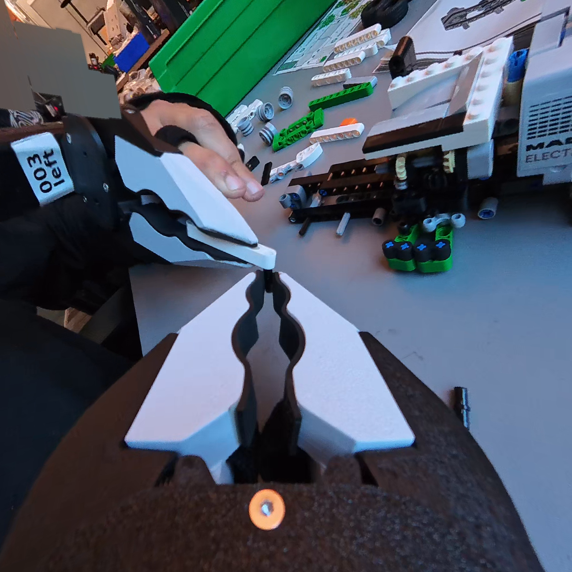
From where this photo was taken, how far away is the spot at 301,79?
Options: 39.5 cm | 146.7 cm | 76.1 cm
39.5 cm
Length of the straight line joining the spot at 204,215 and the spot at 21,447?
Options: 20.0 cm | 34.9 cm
20.0 cm
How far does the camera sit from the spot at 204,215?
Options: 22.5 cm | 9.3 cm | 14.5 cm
14.5 cm
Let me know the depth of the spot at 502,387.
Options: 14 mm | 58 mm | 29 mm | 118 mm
118 mm
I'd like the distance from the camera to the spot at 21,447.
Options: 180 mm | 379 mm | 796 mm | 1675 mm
180 mm
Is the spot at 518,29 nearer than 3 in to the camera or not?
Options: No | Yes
No
